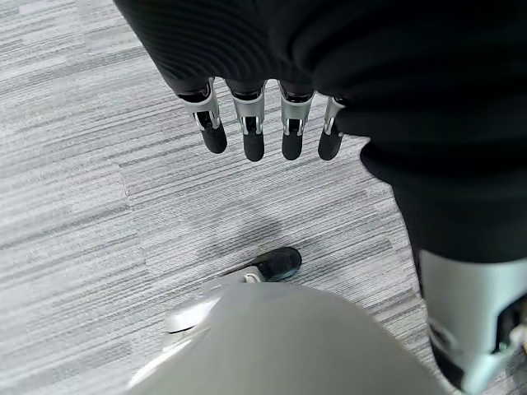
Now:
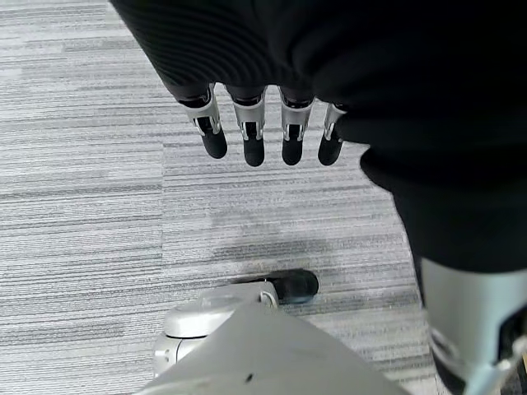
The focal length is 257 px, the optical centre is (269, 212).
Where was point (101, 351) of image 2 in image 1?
[115, 373]
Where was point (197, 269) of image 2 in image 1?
[185, 274]
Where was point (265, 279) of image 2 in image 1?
[251, 265]
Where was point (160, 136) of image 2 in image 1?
[114, 157]
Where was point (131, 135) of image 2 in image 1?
[83, 164]
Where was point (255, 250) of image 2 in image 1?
[236, 242]
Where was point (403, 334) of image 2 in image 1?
[383, 279]
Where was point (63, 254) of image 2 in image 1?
[52, 295]
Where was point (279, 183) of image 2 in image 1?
[241, 173]
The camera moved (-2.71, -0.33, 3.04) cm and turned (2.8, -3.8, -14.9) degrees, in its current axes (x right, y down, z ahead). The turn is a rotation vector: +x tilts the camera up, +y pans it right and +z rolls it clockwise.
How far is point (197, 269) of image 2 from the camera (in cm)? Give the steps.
Match in image 1: (185, 274)
Lens distortion: small
Corrected for the turn = (185, 274) rotated by (-2.8, 3.8, 14.9) degrees = (188, 264)
Shift in x = 188 - 197 = -9 px, too small to triangulate
Depth by eye ≈ 53.5 cm
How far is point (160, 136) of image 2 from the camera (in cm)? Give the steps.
Match in image 1: (114, 157)
Lens distortion: small
Corrected for the turn = (114, 157) rotated by (-2.8, 3.8, 14.9) degrees = (155, 138)
Shift in x = 155 - 160 = -5 px, too small to triangulate
Depth by eye ≈ 60.7 cm
